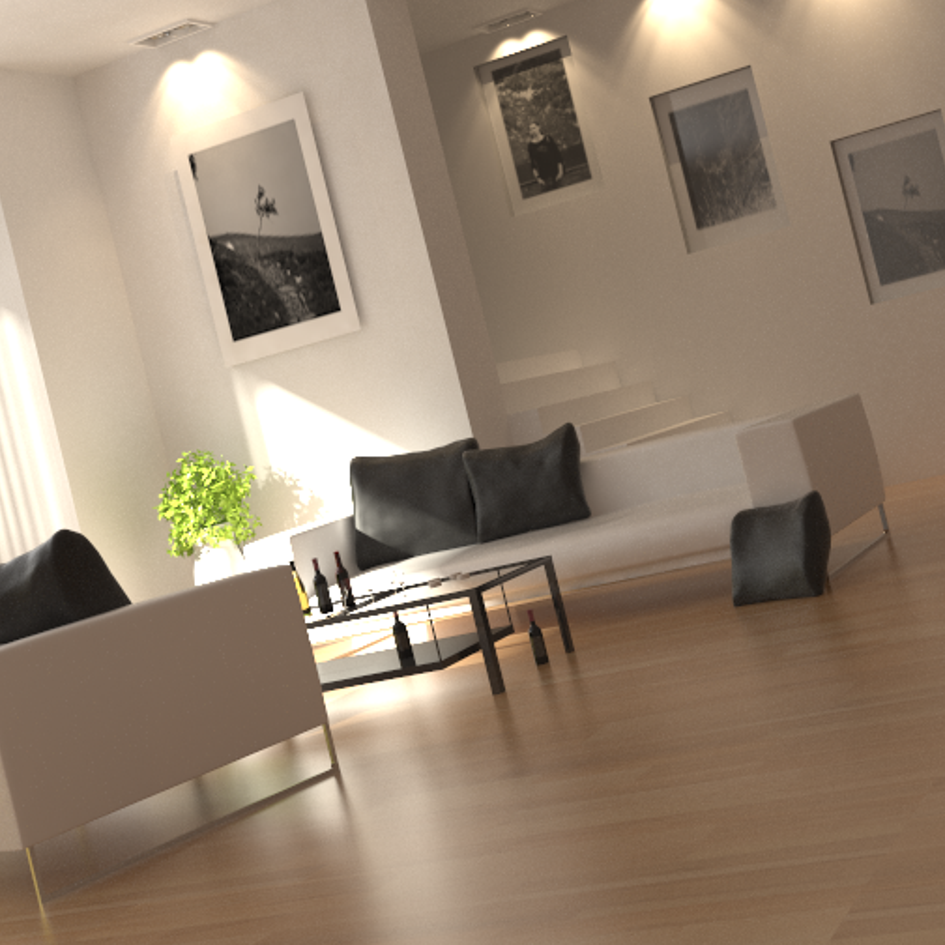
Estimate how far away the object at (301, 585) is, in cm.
713.6
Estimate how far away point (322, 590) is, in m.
7.073
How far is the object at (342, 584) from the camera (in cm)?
716.9
